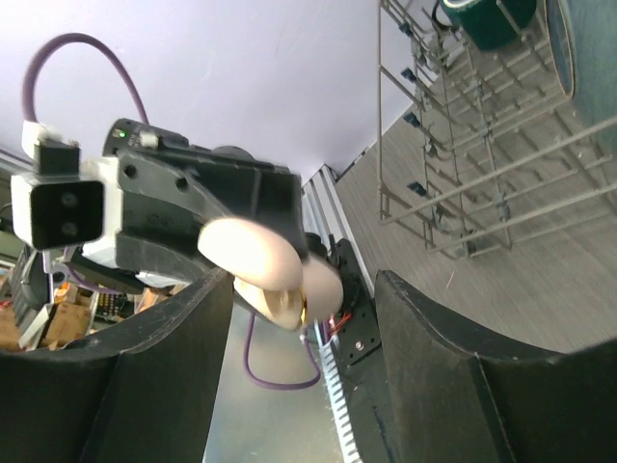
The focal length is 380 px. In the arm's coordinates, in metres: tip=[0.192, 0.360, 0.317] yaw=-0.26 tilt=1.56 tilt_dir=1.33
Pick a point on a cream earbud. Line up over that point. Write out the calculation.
Cream earbud: pixel (245, 248)
Where the gripper would land: (302, 276)
Error right in the picture ≈ -0.004 m
Error up in the picture ≈ 0.004 m
Picture right, in the arm's axes = (cos(yaw), sin(yaw)) = (cos(-0.26), sin(-0.26)) = (0.966, -0.257)
Picture up, in the arm's axes = (-sin(yaw), cos(yaw)) = (0.257, 0.966)
Move = error right × picture right + error up × picture up = -0.004 × (0.966, -0.257) + 0.004 × (0.257, 0.966) = (-0.003, 0.005) m
Goal = tip + move = (0.192, 0.360) + (-0.003, 0.005) = (0.189, 0.365) m
Distance to move = √((-0.003)² + 0.005²) = 0.006 m
Lined up already (within 0.02 m)? 0.006 < 0.02, so yes
